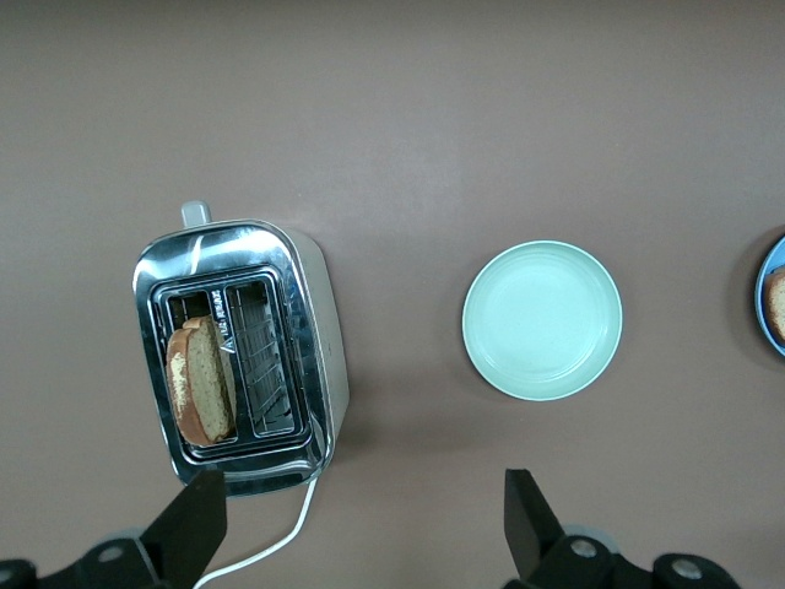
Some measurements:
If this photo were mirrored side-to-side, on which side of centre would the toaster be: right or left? right
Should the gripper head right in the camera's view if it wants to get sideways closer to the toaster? no
